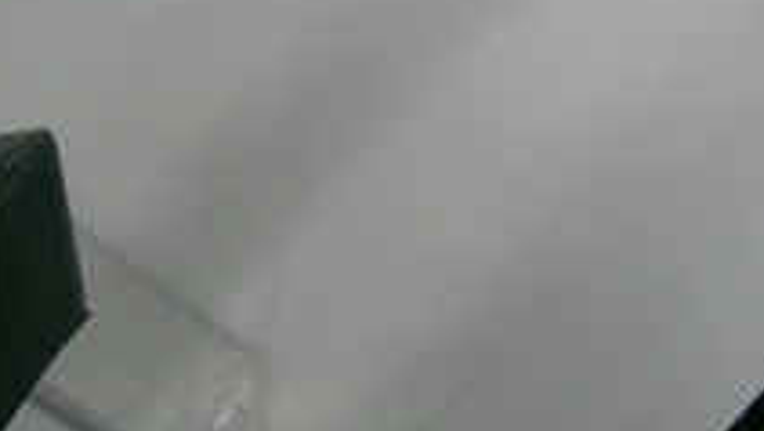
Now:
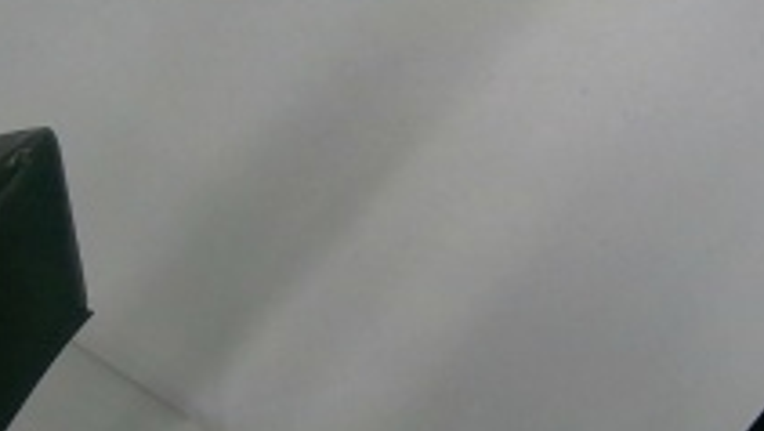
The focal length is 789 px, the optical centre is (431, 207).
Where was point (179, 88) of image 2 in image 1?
[244, 23]
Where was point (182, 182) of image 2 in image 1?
[243, 115]
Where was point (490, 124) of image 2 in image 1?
[540, 75]
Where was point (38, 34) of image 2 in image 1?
out of view
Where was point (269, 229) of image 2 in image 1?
[323, 166]
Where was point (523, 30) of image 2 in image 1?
out of view
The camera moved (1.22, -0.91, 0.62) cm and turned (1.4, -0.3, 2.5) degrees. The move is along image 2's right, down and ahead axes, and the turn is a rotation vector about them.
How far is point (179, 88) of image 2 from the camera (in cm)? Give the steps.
In image 1: (244, 23)
Lens distortion: small
With the camera's turn undone = (244, 23) rotated by (-1.4, 0.3, -2.5) degrees = (242, 52)
Parallax in x = 242 − 179 = 63 px
Pixels from centre = 242 − 431 = -189 px
Depth = (focal length × move right − pixels from centre × move ahead) / parallax = (789 × 1.22 − (-189) × 0.62) / 63 = (962.58 − (-117.18)) / 63 = 1079.76 / 63 = 17.1 cm
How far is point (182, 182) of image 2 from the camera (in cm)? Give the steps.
In image 1: (243, 115)
Lens distortion: small
With the camera's turn undone = (243, 115) rotated by (-1.4, 0.3, -2.5) degrees = (244, 143)
Parallax in x = 244 − 182 = 62 px
Pixels from centre = 244 − 431 = -187 px
Depth = (focal length × move right − pixels from centre × move ahead) / parallax = (789 × 1.22 − (-187) × 0.62) / 62 = (962.58 − (-115.94)) / 62 = 1078.52 / 62 = 17.4 cm
